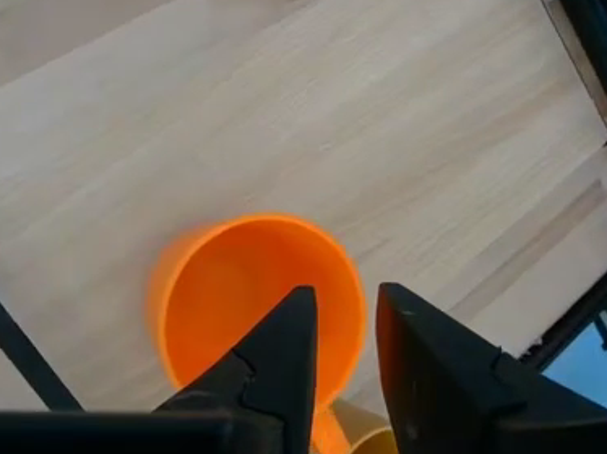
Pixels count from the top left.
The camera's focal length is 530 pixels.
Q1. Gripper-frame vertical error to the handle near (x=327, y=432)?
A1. 109 millimeters down.

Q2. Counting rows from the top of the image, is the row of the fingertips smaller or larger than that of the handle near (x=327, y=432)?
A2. Smaller.

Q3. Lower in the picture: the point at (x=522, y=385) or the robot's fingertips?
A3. The point at (x=522, y=385).

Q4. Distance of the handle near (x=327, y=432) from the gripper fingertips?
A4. 138 millimeters.

